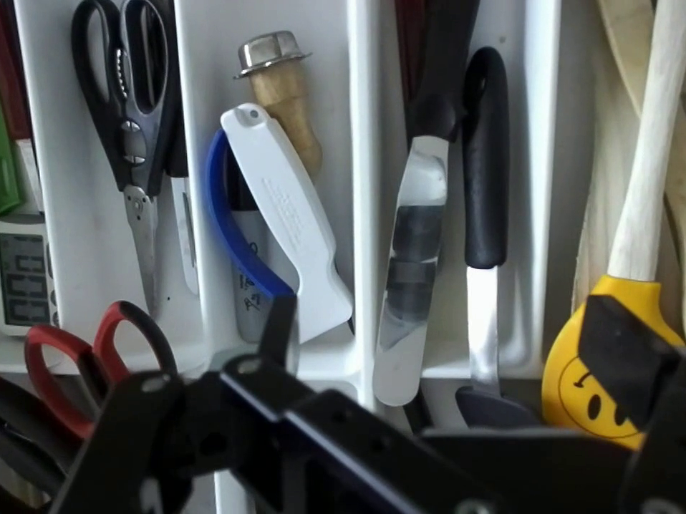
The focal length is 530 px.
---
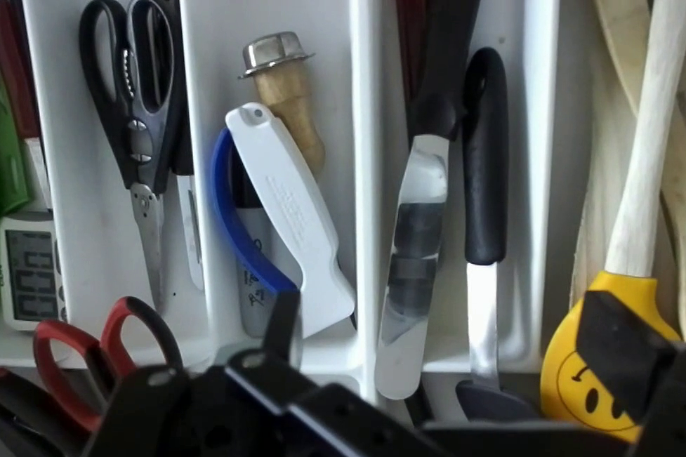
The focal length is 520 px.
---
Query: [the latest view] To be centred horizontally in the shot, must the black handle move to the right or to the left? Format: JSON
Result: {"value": "left"}
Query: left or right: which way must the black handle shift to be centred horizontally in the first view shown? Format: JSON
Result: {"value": "left"}
